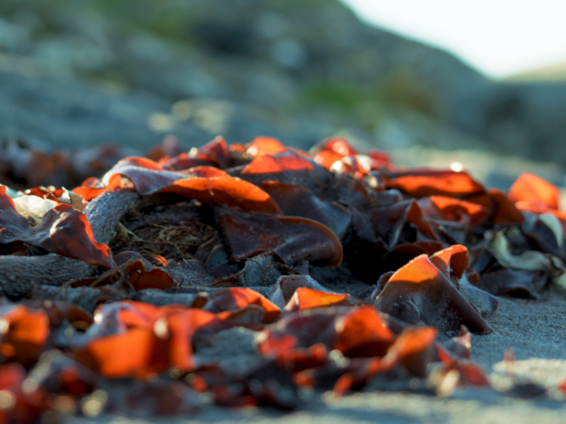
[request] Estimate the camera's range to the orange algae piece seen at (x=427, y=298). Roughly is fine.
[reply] 55 cm
